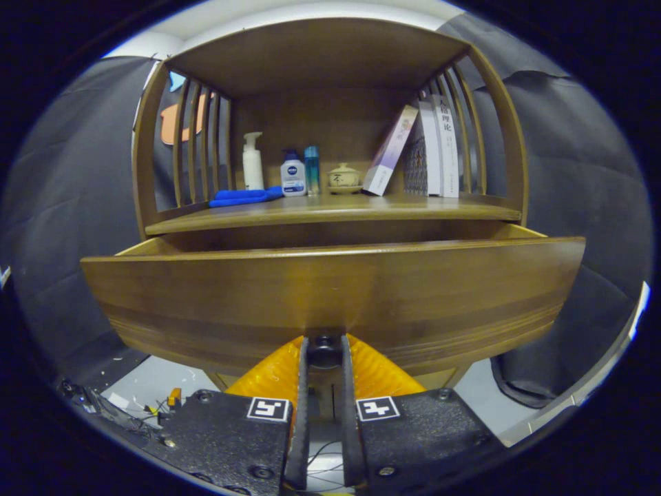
Q: Say the depth of the wooden drawer seen at 334,296.
(a) 12.9 cm (b) 4.4 cm (c) 22.2 cm (d) 7.5 cm
A: a
Q: What depth does the camera see pixel 289,146 at?
(a) 52.9 cm (b) 120.7 cm (c) 79.9 cm (d) 35.1 cm
A: a
Q: How far does the tabletop seen at 334,209 lie from the point of view of this shot?
(a) 24.3 cm (b) 37.3 cm
A: a
Q: what depth is pixel 299,103 at
(a) 77.8 cm (b) 126.4 cm (c) 47.9 cm
A: c
Q: Tell me how far into the scene pixel 219,362 sits, measured from the camera.
(a) 15.2 cm (b) 31.0 cm
A: a
